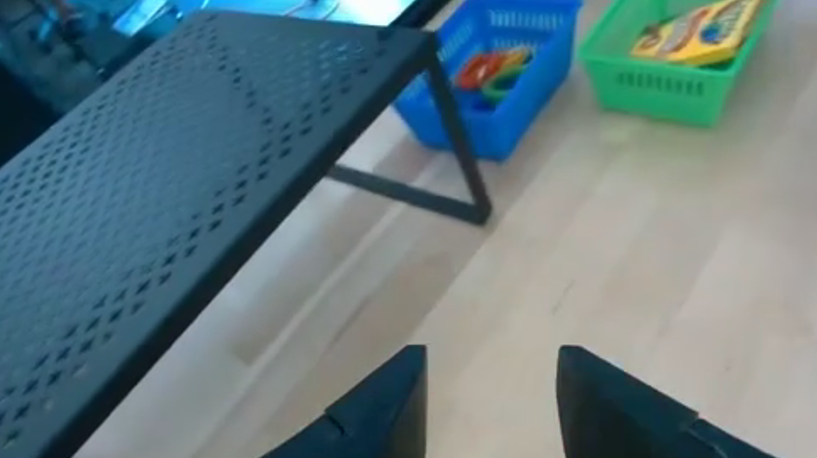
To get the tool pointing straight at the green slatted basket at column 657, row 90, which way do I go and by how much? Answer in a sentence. The alignment correction needed for the green slatted basket at column 657, row 90 in the end effector's frame is 0.146 meters to the right and 0.047 meters up.
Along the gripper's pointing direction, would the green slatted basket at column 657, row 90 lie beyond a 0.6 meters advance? no
